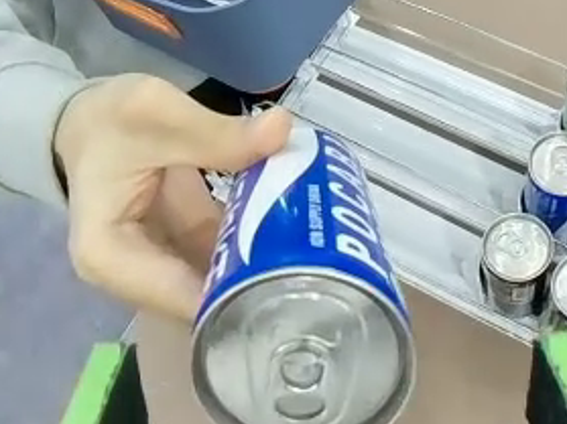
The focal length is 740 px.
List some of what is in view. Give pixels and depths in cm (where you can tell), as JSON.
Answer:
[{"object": "blue bin", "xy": [297, 21], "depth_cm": 45.5}, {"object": "blue-and-white can", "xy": [297, 305]}, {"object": "dispenser", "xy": [427, 110], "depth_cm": 69.1}]

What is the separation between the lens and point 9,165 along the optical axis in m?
0.343

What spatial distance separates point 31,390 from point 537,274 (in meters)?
1.462

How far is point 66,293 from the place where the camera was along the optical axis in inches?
68.71

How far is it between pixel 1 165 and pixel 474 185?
43.8 centimetres

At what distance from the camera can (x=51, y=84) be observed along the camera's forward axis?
33.6 centimetres

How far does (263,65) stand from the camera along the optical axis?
1.524 feet

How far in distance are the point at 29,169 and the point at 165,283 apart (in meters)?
0.105

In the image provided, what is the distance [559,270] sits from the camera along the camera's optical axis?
0.487 m

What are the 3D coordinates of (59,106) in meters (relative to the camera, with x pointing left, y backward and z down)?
(0.102, -0.322, -0.046)

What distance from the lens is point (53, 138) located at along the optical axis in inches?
12.59

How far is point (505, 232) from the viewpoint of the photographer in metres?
0.510

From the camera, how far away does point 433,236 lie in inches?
25.33

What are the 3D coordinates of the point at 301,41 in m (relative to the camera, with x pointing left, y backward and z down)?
(-0.012, -0.474, -0.112)

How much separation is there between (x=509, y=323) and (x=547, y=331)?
1.63 inches
